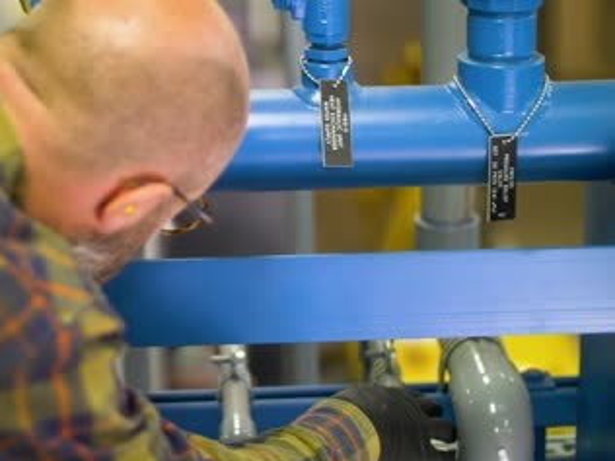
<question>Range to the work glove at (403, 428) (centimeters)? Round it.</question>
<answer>Roughly 226 cm from the viewpoint.</answer>
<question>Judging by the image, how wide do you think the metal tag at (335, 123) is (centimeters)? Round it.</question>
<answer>3 cm or so.</answer>
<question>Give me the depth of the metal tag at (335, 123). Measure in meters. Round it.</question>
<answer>2.25 m or so.</answer>
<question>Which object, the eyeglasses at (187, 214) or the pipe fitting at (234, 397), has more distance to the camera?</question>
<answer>The pipe fitting is further.</answer>
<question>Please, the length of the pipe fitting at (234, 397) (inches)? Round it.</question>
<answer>I'd put the pipe fitting at (234, 397) at 4 in.</answer>
